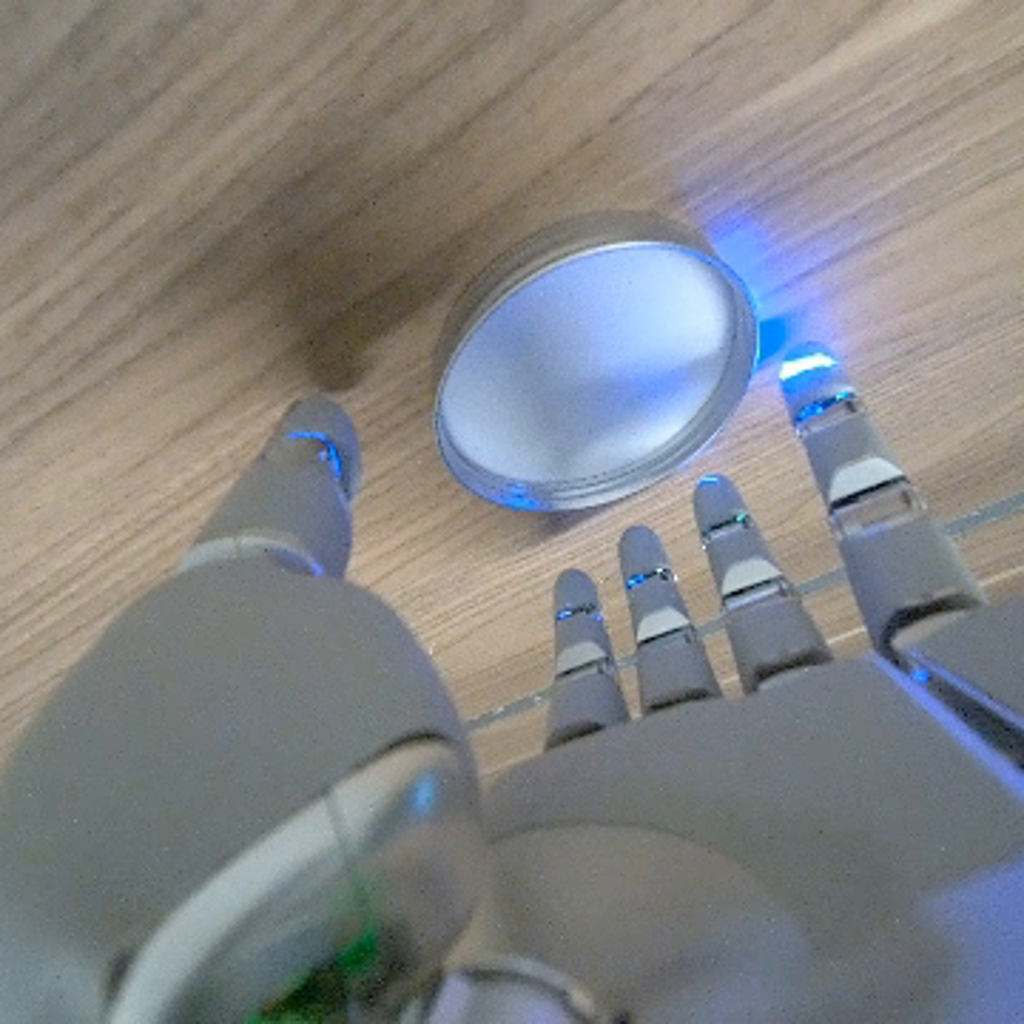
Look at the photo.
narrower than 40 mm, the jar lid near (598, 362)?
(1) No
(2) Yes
1
